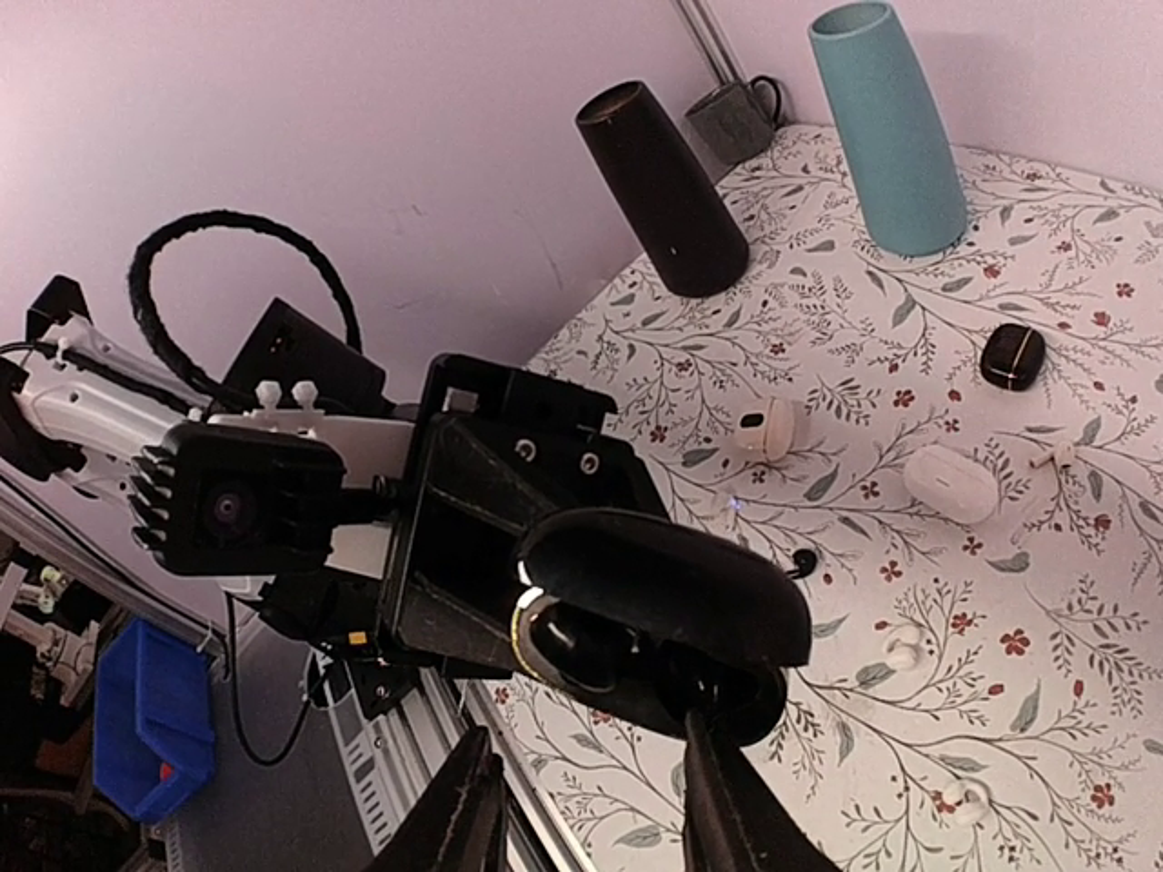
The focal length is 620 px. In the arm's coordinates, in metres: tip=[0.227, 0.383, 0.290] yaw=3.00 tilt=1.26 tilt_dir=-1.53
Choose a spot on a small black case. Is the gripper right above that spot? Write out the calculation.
Small black case: pixel (1014, 346)
Spot straight below the gripper: (858, 832)
Offset right in the image ≈ 0.199 m
Offset up in the image ≈ 0.259 m
Image right, in the arm's axes = (cos(yaw), sin(yaw)) = (cos(3.00), sin(3.00)) = (-0.990, 0.141)
Image up, in the arm's axes = (-sin(yaw), cos(yaw)) = (-0.141, -0.990)
Move = offset right × image right + offset up × image up = 0.199 × (-0.990, 0.141) + 0.259 × (-0.141, -0.990) = (-0.234, -0.228) m
Goal = tip + move = (0.227, 0.383) + (-0.234, -0.228) = (-0.007, 0.155) m
Distance to move = √((-0.234)² + (-0.228)²) = 0.327 m
Lined up (within 0.02 m)? 0.327 ≥ 0.02, so no
